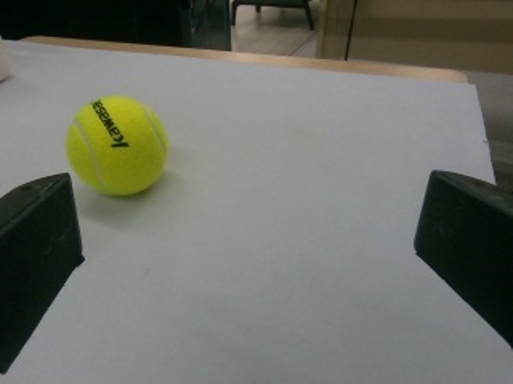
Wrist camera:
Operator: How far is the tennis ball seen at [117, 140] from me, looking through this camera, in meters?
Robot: 0.209 m
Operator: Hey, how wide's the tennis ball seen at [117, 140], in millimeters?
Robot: 63 mm
